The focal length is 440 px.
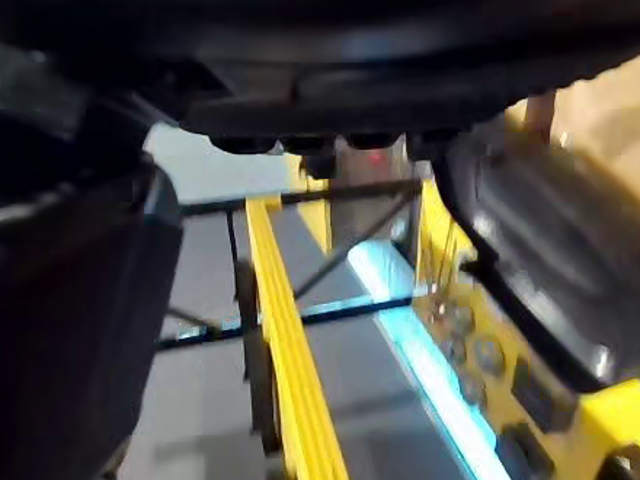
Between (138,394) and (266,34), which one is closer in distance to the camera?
(266,34)

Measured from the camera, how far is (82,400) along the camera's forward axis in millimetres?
59

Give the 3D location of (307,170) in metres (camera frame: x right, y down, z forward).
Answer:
(-0.004, -0.019, 0.123)

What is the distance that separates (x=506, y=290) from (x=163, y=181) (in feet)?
1.149

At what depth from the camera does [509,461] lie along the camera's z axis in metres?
0.991

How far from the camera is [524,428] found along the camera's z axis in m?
0.972

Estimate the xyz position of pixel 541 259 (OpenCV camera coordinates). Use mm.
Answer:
(169, 16, 343)

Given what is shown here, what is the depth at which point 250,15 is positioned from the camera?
4.9 centimetres

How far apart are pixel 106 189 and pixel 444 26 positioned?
0.046 m

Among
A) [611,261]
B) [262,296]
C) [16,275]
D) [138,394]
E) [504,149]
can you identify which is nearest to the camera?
[16,275]

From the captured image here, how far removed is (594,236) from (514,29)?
0.292 m

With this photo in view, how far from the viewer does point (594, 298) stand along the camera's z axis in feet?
0.986

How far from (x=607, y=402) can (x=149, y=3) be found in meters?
0.918

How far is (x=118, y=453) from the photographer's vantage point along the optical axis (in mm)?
73

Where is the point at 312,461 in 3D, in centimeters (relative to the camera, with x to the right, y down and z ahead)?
(-1.0, 26.7, 52.9)

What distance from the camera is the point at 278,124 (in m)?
0.067

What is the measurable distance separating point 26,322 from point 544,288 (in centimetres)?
35.7

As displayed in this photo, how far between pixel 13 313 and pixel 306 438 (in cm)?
56.0

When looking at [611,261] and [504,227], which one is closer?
[611,261]

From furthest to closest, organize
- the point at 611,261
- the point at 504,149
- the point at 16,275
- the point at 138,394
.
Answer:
the point at 504,149 → the point at 611,261 → the point at 138,394 → the point at 16,275

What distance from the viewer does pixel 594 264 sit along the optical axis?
0.298 m

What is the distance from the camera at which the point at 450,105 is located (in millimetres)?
66

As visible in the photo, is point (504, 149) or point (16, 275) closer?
point (16, 275)
